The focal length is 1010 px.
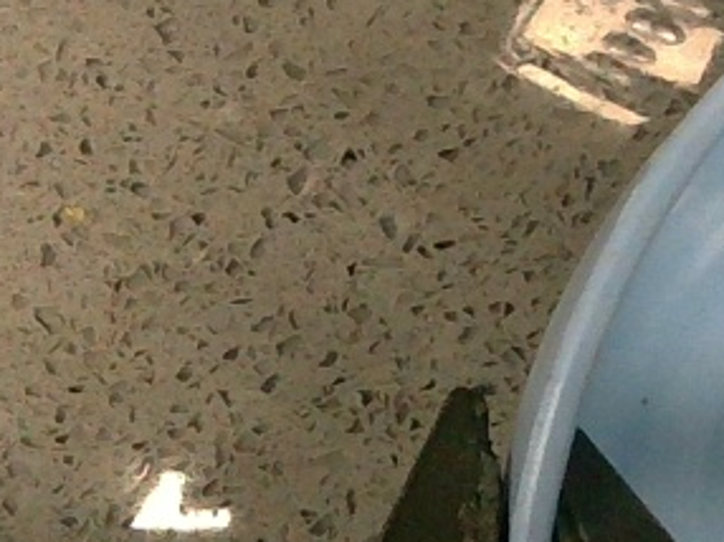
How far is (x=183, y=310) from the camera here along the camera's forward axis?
0.138 meters

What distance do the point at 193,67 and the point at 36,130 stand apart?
2.3 centimetres

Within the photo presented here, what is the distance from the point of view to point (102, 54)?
0.140 meters

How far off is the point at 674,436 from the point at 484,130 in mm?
49

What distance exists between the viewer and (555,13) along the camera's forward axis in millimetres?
143

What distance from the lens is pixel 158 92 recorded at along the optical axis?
0.140m

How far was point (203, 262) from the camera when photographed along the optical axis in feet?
0.453

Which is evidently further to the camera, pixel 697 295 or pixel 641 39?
pixel 641 39

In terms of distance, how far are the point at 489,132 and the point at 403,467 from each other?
0.048 m

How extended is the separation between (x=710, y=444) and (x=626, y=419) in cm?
1.4

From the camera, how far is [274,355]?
0.451 ft

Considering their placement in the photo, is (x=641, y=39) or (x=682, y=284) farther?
(x=641, y=39)

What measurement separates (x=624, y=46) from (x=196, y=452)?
0.270ft

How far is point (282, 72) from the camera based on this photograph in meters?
0.141

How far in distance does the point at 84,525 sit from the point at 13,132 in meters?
0.053

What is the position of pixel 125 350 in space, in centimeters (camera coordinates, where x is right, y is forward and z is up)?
(-3.2, 13.7, -1.1)

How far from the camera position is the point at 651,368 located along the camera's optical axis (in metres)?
0.121

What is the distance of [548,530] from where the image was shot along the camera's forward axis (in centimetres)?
7.9

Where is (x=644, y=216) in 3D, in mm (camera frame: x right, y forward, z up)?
(22, 79, 4)

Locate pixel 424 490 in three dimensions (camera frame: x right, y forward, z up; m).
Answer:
(0.005, 0.084, -0.018)
